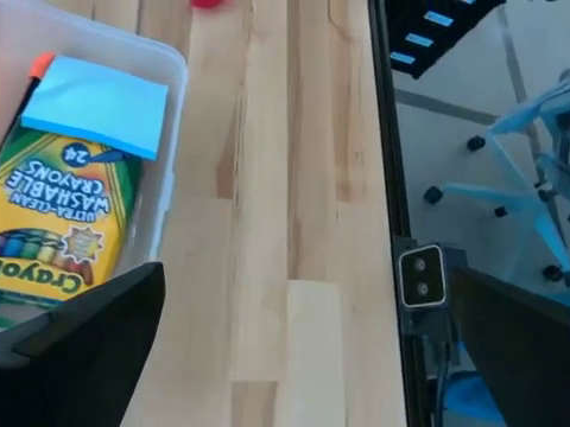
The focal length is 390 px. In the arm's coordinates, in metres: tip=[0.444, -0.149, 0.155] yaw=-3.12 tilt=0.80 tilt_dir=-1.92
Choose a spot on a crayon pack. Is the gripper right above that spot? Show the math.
Crayon pack: at (42, 228)
Where the gripper would land: (209, 333)
Offset right in the picture ≈ -0.102 m
Offset up in the picture ≈ 0.050 m
Picture right, in the arm's axes = (cos(yaw), sin(yaw)) = (cos(-3.12), sin(-3.12)) = (-1.000, -0.022)
Picture up, in the arm's axes = (-sin(yaw), cos(yaw)) = (0.022, -1.000)
Move = offset right * picture right + offset up * picture up = -0.102 * (-1.000, -0.022) + 0.050 * (0.022, -1.000) = (0.103, -0.048) m
Goal = tip + move = (0.444, -0.149) + (0.103, -0.048) = (0.547, -0.197) m
Distance to move = sqrt(0.103^2 + (-0.048)^2) = 0.114 m
Lined up (within 0.02 m)? 0.114 >= 0.02, so no
